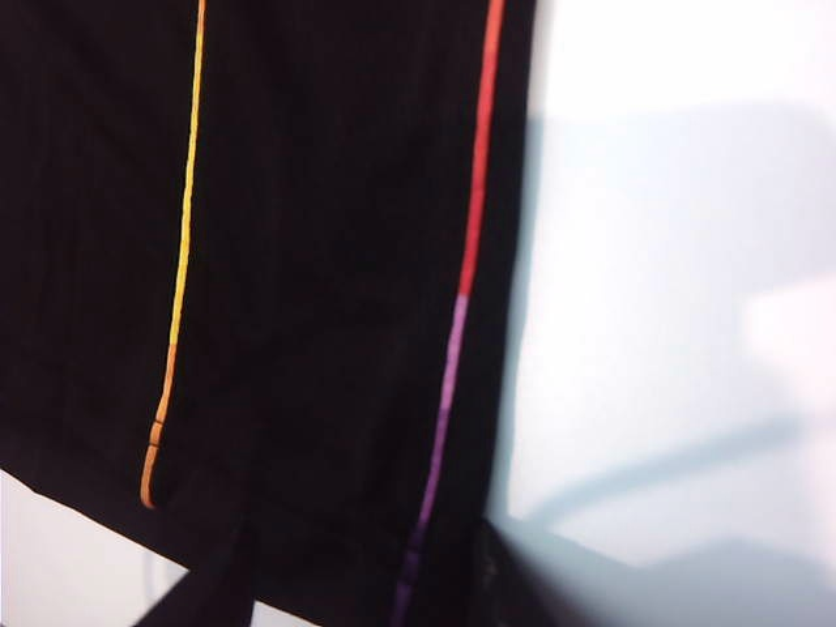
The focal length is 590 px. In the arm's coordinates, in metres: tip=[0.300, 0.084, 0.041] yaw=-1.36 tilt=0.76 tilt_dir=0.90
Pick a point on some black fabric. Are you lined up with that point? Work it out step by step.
Black fabric: at (337, 116)
Spot straight below the gripper: (435, 509)
Error right in the image ≈ -0.023 m
Error up in the image ≈ 0.078 m
Image right, in the arm's axes = (cos(yaw), sin(yaw)) = (cos(-1.36), sin(-1.36)) = (0.209, -0.978)
Image up, in the arm's axes = (-sin(yaw), cos(yaw)) = (0.978, 0.209)
Move = error right * image right + error up * image up = -0.023 * (0.209, -0.978) + 0.078 * (0.978, 0.209) = (0.071, 0.039) m
New position = tip + move = (0.300, 0.084) + (0.071, 0.039) = (0.371, 0.123) m
Length of the move = sqrt(0.071^2 + 0.039^2) = 0.081 m
Lined up (within 0.02 m)? 0.081 >= 0.02, so no
